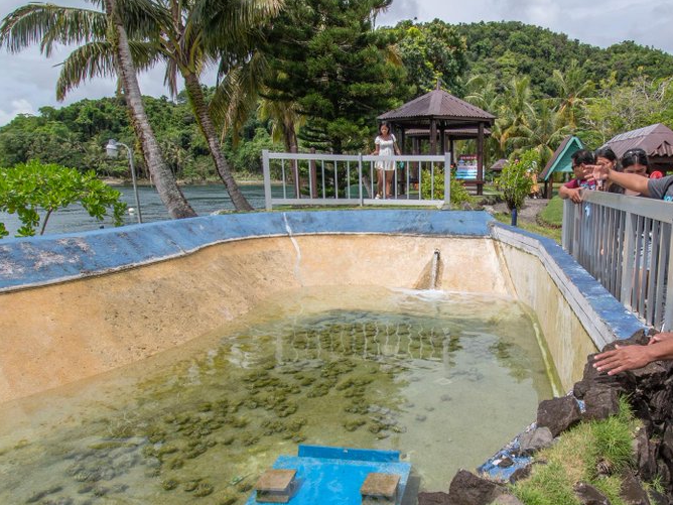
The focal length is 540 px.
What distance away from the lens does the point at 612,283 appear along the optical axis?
427 cm

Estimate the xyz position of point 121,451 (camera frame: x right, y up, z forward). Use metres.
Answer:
(-1.66, -1.60, 4.57)

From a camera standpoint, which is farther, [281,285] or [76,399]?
[281,285]

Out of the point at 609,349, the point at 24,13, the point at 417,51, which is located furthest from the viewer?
the point at 417,51

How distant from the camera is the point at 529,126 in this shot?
118 ft

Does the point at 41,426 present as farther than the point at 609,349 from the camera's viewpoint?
Yes

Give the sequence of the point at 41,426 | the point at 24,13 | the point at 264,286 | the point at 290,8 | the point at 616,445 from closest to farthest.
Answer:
1. the point at 616,445
2. the point at 41,426
3. the point at 264,286
4. the point at 24,13
5. the point at 290,8

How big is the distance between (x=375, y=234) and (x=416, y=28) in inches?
1311

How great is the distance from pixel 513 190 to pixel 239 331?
11739 millimetres

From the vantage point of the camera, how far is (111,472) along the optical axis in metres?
4.25

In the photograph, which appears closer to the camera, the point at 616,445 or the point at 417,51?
the point at 616,445

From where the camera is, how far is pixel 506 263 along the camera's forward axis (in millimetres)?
9363

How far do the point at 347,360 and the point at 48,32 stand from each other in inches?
543

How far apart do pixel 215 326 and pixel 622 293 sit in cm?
566

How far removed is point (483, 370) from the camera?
19.2ft

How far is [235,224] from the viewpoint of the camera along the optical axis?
1006cm

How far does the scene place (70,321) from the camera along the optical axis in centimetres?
634

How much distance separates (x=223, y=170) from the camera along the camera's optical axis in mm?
17918

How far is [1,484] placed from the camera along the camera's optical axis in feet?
13.7

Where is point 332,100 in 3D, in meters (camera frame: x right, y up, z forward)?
(0.07, 5.42, 20.47)

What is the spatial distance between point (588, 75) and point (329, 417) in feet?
211

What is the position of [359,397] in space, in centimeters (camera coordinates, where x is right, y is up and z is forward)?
(25, -147, 537)

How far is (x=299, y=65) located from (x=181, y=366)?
15.0 meters
